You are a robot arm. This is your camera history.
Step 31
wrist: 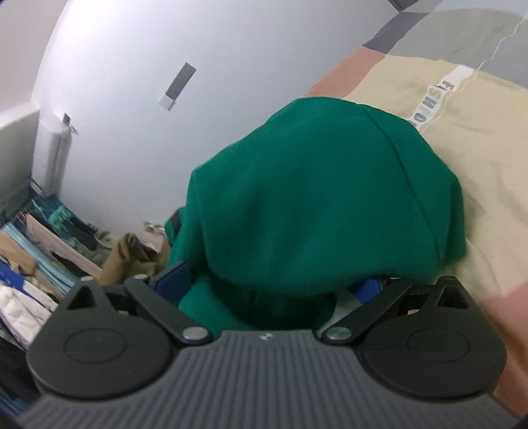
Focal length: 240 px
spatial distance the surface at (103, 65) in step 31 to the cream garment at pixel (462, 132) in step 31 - 219 cm
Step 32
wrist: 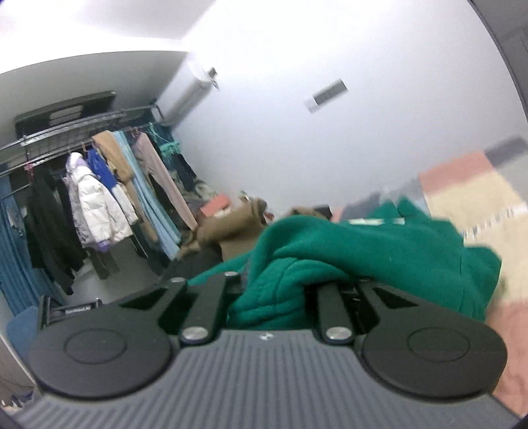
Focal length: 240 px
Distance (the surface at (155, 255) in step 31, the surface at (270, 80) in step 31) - 138 cm
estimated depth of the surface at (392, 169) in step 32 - 174 cm
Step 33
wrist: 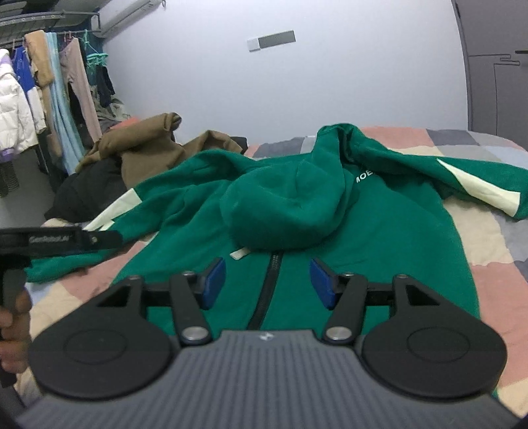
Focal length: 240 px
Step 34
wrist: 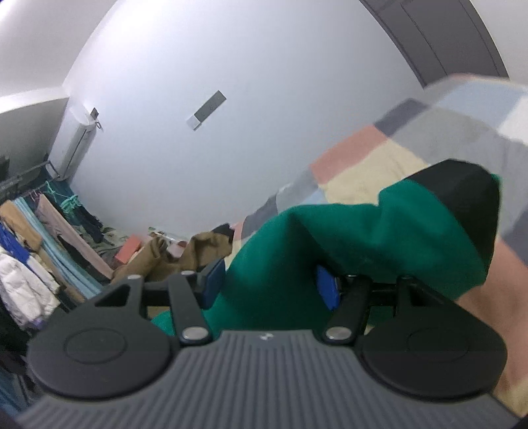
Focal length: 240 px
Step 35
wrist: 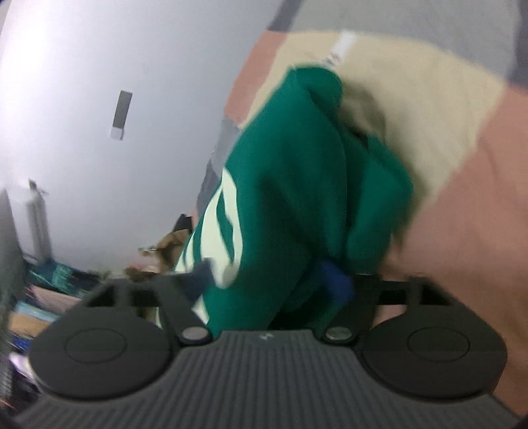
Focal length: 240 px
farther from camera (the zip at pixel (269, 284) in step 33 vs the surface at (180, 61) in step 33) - the surface at (180, 61) in step 33
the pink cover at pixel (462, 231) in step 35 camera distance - 11 cm
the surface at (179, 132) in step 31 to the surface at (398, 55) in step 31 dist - 167 cm
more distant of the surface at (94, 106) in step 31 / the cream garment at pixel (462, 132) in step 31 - the surface at (94, 106) in step 31
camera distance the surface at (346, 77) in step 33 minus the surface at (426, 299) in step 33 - 150 cm
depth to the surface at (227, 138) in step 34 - 195 cm
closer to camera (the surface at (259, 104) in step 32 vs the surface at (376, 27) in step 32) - the surface at (376, 27) in step 32
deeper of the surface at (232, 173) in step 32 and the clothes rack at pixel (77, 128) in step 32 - the surface at (232, 173) in step 32
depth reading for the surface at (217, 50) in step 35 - 151 cm
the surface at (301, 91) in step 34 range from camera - 180 cm
